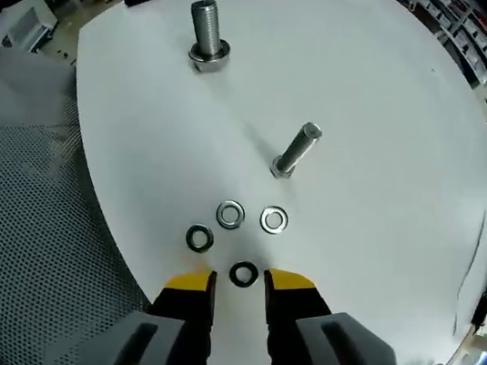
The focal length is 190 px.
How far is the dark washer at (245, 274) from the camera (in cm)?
12.4
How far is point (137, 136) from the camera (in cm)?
14.0
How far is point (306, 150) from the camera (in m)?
0.088
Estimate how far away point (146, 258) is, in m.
0.124
